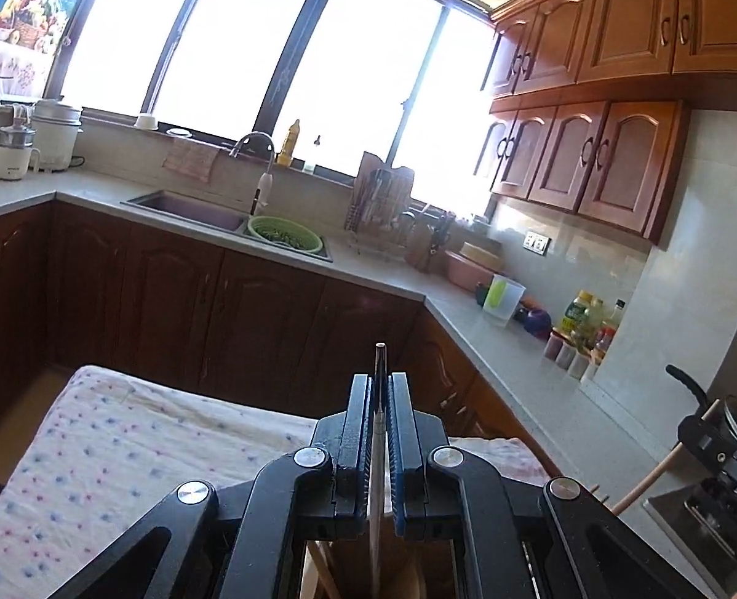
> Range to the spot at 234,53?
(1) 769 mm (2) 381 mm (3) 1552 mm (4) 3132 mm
(3)
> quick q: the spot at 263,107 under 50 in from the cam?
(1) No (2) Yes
(1)
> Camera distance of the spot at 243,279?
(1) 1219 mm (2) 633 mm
(1)
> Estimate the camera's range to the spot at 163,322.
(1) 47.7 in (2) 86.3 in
(1)
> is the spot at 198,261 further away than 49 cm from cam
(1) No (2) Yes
(2)
